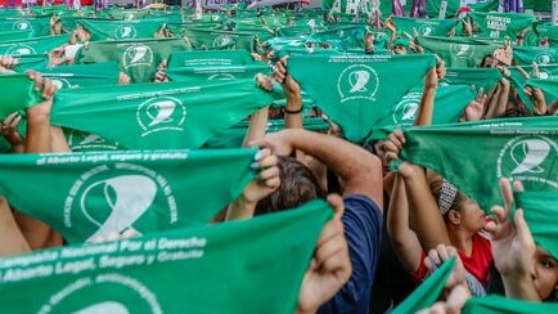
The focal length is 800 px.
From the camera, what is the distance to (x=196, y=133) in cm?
489

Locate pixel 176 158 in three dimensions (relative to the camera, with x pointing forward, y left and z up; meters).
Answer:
(2.97, 0.38, -0.01)

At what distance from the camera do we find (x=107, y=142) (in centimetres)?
478

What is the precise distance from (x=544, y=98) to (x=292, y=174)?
368 cm

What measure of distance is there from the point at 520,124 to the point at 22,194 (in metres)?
2.51

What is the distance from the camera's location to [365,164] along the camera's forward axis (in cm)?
354

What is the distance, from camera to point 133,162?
2.91 m

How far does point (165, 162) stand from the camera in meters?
2.96

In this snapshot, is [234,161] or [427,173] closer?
[234,161]

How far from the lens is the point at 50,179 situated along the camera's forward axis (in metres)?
2.85

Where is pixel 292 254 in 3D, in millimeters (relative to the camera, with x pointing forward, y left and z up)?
(2356, -40, -287)

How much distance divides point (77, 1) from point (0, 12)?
207 inches

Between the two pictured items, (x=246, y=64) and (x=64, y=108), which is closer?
(x=64, y=108)

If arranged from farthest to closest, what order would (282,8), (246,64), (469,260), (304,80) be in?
(282,8), (246,64), (304,80), (469,260)

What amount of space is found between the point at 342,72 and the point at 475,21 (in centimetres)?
975

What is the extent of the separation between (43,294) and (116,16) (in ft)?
74.7

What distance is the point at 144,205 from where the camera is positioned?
9.81 feet

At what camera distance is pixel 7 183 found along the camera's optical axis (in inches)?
108

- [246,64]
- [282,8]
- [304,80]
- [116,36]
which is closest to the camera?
[304,80]

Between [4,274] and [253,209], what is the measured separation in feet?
4.38

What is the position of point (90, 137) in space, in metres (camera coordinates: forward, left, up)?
(4.80, 1.14, 0.12)

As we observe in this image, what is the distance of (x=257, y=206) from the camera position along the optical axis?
10.6 ft

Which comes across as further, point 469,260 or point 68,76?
point 68,76
